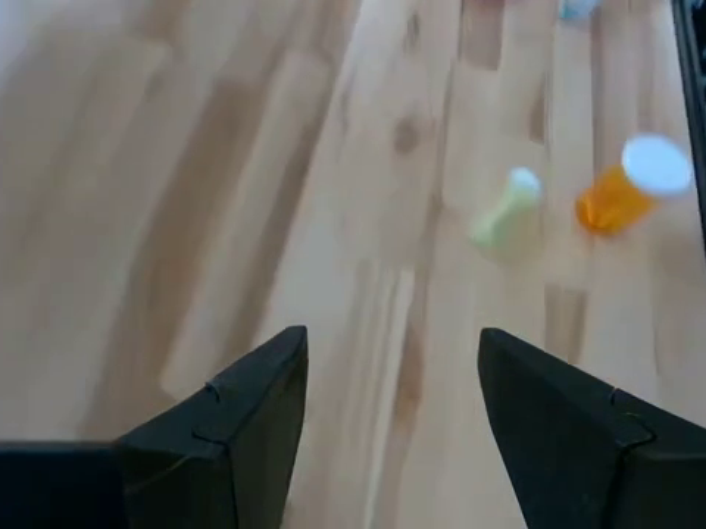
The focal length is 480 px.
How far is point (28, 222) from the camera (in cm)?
28.7
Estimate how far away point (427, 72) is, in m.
0.40
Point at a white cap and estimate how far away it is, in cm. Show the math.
Position in the image: (655, 160)
Endpoints: (622, 165), (692, 165)
Span in pixels = 692 - 622 = 70 px
Real span ≈ 4.7 cm
Depth = focal length · real span / span in pixels = 480 · 4.7 / 70 = 32.2 cm
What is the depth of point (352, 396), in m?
0.28
